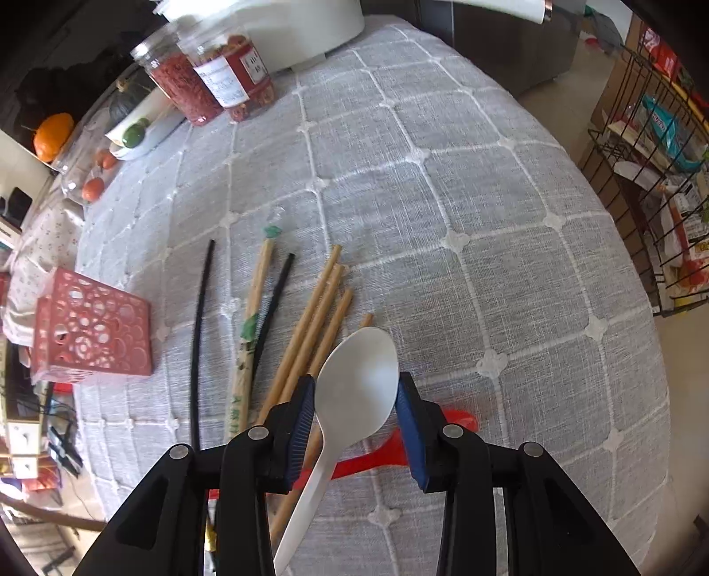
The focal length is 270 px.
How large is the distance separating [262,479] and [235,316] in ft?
0.393

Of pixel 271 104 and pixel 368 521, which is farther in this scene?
pixel 271 104

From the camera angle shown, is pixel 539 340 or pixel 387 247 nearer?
pixel 539 340

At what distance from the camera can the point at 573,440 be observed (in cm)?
10.2

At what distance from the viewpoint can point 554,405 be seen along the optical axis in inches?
4.35

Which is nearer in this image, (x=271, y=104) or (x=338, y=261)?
(x=338, y=261)

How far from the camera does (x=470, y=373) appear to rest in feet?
0.414

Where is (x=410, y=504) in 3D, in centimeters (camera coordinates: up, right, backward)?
(-10.2, 2.8, -11.6)

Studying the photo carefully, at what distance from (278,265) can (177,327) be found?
9.4cm

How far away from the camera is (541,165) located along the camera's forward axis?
0.454ft

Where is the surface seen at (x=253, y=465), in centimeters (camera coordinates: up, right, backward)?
(-4.2, -2.8, -6.2)

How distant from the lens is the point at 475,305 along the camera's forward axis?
0.133 metres

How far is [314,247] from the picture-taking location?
0.160m

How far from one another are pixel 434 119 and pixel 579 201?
12.1 cm

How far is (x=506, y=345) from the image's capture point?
0.409ft

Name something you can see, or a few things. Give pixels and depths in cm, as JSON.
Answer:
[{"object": "white spoon", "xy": [355, 390], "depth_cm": 12.2}, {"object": "red spoon", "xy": [386, 452], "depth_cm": 12.0}]

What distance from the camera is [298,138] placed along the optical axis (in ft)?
0.606

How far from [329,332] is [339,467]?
0.230 ft
